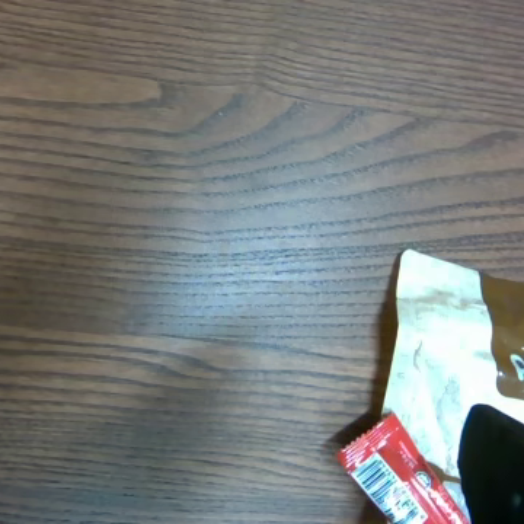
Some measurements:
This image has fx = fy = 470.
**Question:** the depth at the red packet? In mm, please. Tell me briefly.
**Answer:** 212 mm or so.

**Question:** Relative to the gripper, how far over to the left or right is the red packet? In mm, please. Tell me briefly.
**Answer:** Around 81 mm right.

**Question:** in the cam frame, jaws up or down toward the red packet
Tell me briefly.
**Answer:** Looks like down.

